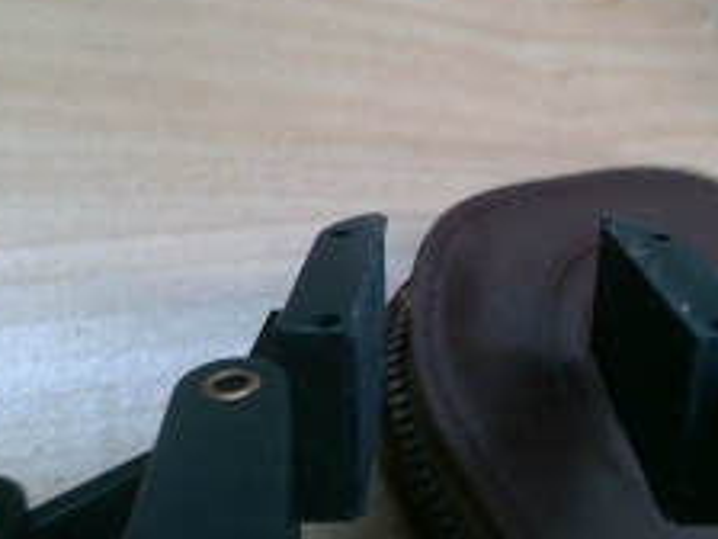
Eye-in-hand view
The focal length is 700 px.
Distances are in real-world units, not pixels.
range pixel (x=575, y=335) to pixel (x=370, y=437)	5.1 cm.
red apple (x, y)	Not visible.
